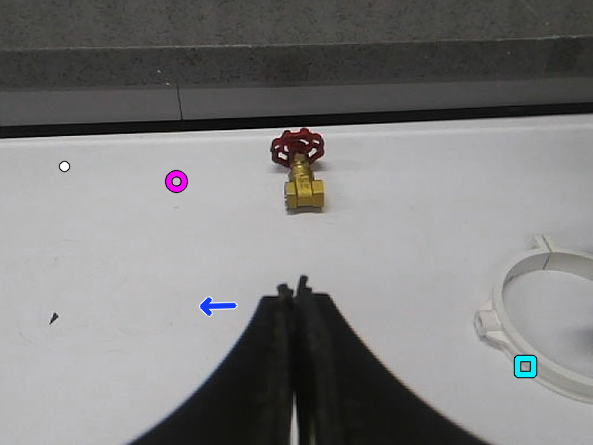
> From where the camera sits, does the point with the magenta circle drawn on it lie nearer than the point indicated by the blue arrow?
no
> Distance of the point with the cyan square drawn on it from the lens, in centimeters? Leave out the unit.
38.5
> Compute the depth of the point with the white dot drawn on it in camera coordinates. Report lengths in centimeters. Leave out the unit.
53.7
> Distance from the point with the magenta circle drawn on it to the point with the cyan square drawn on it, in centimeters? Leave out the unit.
33.4
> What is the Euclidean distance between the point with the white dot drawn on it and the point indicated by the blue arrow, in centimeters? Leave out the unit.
22.7
